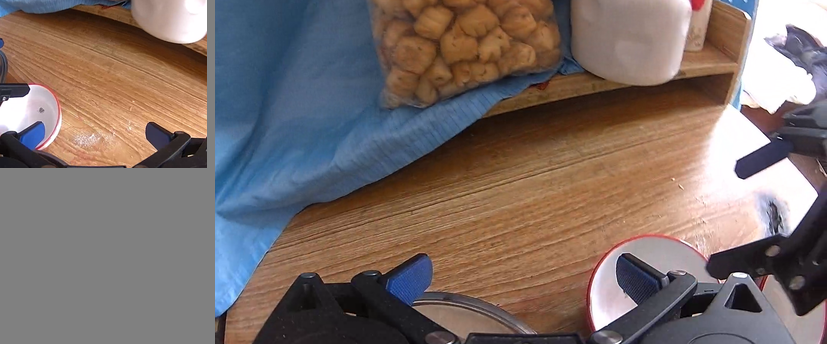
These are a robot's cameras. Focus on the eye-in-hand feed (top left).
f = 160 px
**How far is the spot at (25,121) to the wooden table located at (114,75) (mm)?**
149 mm

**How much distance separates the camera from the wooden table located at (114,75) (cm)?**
24.4 cm

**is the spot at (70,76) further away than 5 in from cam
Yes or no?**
yes

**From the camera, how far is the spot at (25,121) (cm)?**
20.0 cm

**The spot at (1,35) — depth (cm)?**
32.6 cm

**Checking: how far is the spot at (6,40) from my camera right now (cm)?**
31.2 cm

